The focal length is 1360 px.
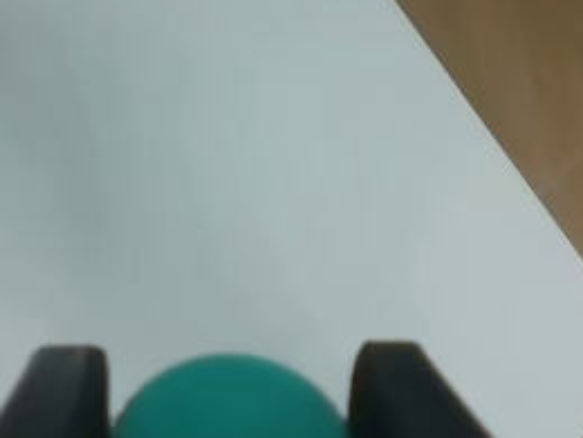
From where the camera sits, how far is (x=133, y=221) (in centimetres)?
50.0

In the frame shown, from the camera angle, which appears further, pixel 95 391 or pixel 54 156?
pixel 54 156

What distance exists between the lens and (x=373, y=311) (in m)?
0.576

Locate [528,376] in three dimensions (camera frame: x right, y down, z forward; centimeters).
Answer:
(10.6, 7.0, 63.5)

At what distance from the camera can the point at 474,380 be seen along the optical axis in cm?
60.5

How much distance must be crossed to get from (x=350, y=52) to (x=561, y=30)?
250.7 cm

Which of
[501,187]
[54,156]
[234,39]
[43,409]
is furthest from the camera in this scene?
[501,187]

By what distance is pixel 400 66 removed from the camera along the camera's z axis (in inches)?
26.86

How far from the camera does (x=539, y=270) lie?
68.4 cm

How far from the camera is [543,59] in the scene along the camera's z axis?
2945 millimetres

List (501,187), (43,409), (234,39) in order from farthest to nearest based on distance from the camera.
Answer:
(501,187) → (234,39) → (43,409)

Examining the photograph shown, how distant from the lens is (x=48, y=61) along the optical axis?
1.660 ft

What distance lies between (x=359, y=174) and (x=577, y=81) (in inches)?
97.51

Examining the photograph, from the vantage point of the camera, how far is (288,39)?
2.051 feet

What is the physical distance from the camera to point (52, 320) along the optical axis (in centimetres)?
45.3

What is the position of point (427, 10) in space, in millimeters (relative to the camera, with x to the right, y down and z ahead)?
(268, -412, 2687)

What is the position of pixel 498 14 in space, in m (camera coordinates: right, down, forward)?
(0.438, -0.432, 2.896)

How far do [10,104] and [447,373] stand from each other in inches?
8.90

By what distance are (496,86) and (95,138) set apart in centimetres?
230.2

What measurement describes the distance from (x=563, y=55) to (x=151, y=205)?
8.555 feet

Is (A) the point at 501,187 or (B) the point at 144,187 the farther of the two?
(A) the point at 501,187

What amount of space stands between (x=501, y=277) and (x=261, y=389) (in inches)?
21.66
